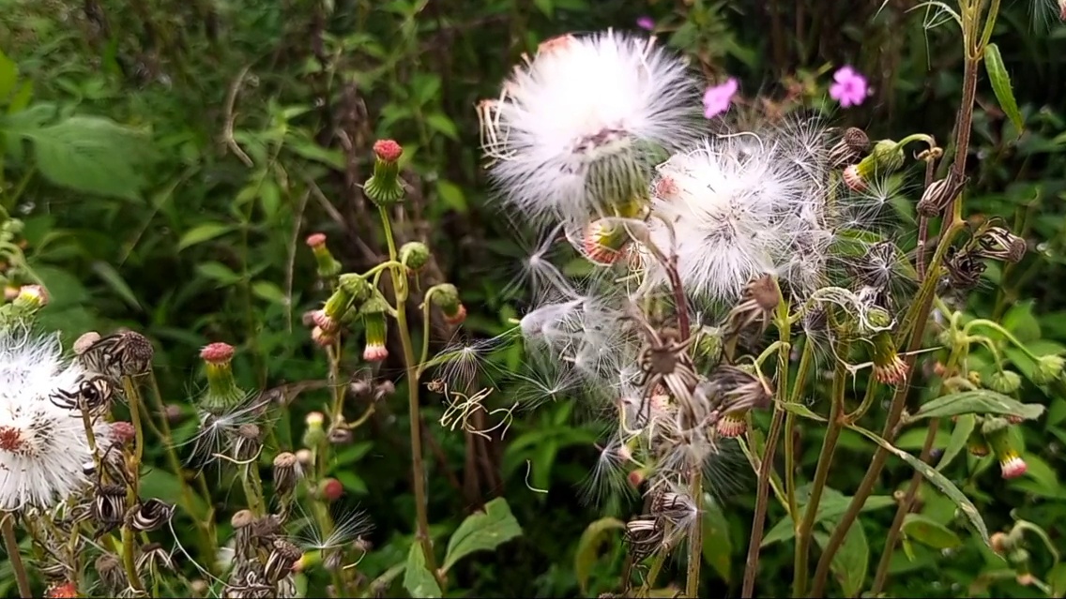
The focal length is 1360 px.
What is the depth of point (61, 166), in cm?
33.9
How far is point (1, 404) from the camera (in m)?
0.23
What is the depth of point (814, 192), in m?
0.23
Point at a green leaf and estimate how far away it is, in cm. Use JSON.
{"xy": [934, 482], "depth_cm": 23.1}
